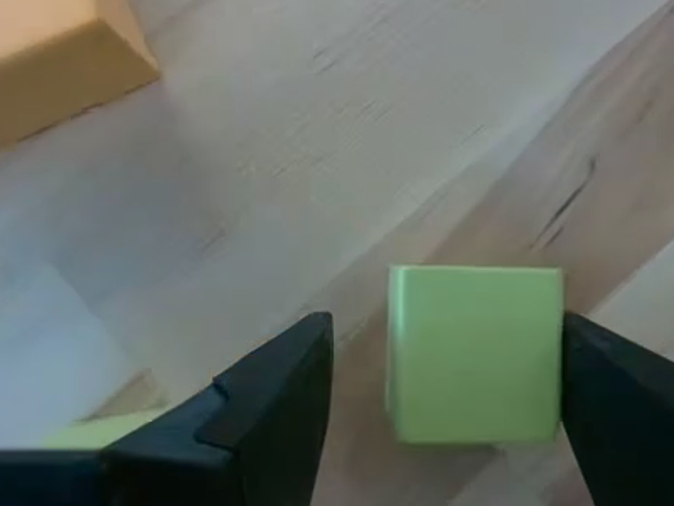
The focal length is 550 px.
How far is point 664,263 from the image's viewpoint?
11.9 cm

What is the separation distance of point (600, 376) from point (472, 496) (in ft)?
0.179

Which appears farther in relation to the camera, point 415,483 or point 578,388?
point 415,483

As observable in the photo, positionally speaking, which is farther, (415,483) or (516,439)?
(415,483)

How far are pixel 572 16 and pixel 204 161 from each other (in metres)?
0.090

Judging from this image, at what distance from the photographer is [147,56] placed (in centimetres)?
11.8

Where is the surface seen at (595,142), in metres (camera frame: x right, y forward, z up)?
(0.060, 0.120, 0.025)

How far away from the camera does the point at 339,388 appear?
0.400 ft

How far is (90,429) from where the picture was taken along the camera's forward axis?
4.82 inches

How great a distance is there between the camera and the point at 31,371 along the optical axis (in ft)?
0.408

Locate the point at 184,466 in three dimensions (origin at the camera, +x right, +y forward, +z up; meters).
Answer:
(-0.013, 0.049, -0.018)

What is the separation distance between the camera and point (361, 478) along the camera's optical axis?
122 mm

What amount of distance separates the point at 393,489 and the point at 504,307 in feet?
0.177

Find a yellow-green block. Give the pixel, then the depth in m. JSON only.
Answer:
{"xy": [474, 355], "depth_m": 0.095}

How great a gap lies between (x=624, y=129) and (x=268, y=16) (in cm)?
8.5

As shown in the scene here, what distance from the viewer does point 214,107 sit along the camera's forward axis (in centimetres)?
12.3

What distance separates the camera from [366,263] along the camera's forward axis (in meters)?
0.122

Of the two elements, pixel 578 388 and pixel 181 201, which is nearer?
pixel 578 388
